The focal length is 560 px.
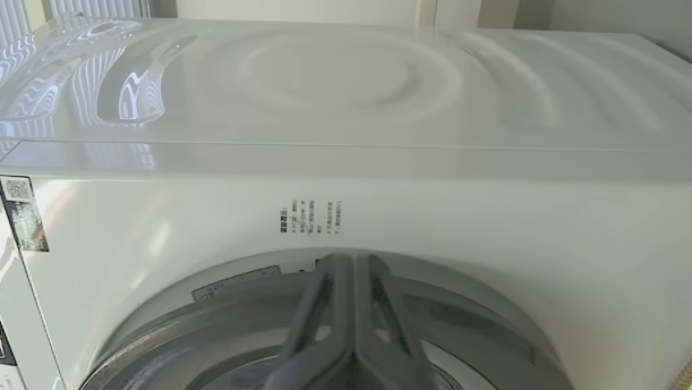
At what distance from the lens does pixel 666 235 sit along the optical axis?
0.412 m

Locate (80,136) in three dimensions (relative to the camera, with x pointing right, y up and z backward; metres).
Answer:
(-0.201, 0.044, -0.412)

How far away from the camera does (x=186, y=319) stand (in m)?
0.386

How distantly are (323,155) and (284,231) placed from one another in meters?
0.062

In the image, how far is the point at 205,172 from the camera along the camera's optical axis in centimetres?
38.1

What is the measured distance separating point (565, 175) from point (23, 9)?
3.671 ft

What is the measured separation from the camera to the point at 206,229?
40.0cm

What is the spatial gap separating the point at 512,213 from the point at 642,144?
0.133 m

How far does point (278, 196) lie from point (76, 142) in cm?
15.8

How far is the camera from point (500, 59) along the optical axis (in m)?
0.593

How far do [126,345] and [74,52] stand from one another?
12.63 inches

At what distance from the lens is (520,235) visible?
0.409m

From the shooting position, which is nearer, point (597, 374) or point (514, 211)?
point (514, 211)

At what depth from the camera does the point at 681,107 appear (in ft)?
1.650

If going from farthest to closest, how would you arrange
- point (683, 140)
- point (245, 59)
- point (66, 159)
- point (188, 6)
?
point (188, 6) > point (245, 59) > point (683, 140) > point (66, 159)

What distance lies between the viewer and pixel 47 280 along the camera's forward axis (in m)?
0.416

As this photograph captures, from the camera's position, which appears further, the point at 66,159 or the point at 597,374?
the point at 597,374

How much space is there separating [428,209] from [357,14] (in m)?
0.799

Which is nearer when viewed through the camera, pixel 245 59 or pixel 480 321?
pixel 480 321

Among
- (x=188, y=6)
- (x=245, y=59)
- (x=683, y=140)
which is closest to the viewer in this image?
(x=683, y=140)

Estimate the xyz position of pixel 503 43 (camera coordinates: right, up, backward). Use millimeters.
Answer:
(185, 178, -643)

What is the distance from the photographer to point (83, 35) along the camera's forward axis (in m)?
0.594

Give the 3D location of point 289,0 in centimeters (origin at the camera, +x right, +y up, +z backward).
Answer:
(-11.2, 38.8, -108.2)
